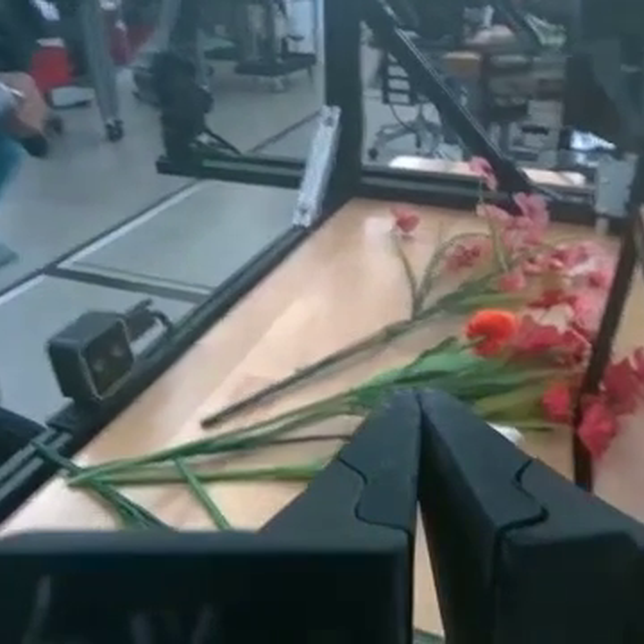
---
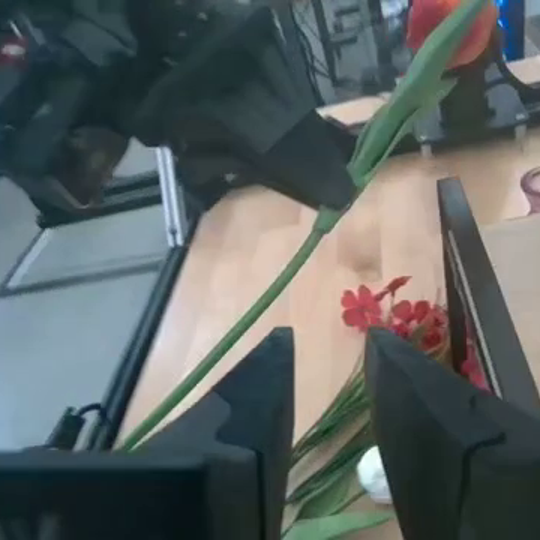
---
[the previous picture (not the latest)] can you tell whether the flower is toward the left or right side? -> right
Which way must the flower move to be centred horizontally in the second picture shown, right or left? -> left
